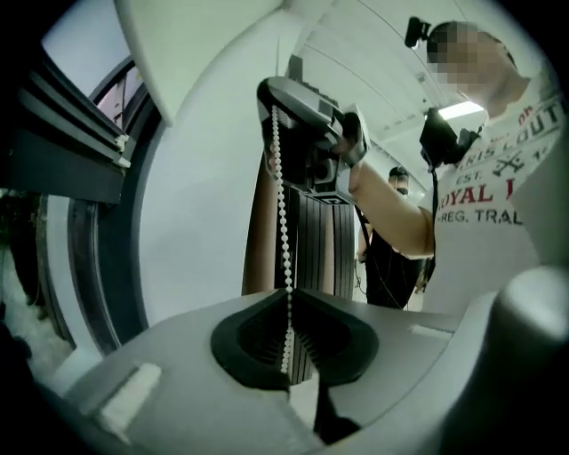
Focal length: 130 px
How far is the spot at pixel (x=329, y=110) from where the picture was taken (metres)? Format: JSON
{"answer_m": 0.119}
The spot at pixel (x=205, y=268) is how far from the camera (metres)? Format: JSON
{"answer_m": 0.262}
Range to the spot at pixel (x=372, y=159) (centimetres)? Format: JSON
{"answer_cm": 199.2}
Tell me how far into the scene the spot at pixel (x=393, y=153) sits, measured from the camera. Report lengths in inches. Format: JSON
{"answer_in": 80.8}
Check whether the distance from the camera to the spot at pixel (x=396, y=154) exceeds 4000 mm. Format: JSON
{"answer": false}
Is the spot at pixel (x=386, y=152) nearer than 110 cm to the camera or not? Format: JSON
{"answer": false}
